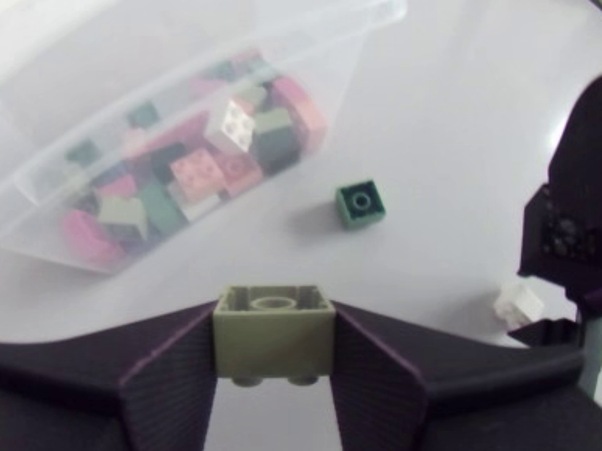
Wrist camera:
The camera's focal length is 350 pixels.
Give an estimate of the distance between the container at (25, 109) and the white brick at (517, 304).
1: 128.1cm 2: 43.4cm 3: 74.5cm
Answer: 2: 43.4cm
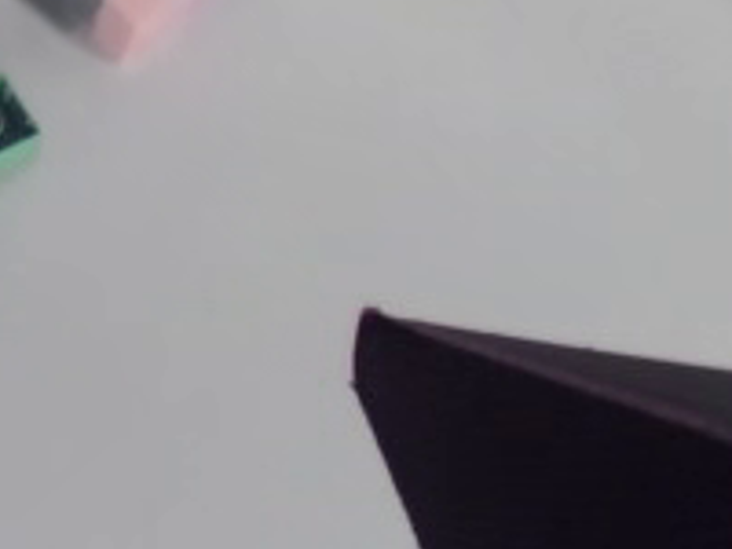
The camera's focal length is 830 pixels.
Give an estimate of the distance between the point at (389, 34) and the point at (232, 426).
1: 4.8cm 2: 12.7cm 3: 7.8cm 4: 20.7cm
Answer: 4: 20.7cm
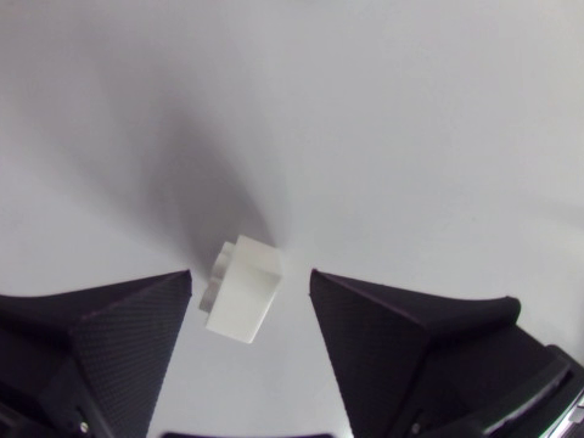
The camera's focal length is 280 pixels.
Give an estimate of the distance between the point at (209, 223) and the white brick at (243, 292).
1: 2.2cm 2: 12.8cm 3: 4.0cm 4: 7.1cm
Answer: 3: 4.0cm
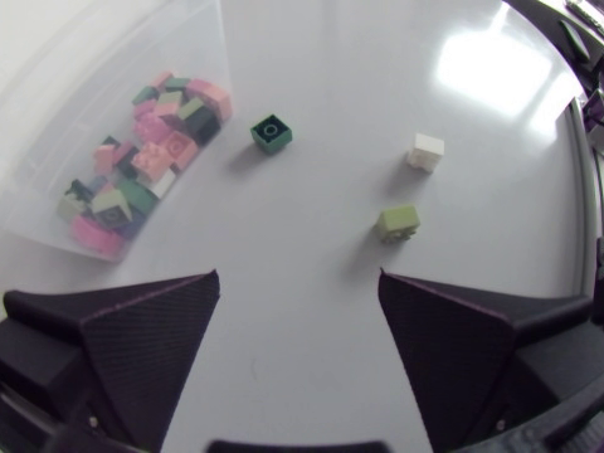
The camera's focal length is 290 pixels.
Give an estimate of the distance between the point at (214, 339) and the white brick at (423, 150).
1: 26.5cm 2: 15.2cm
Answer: 1: 26.5cm
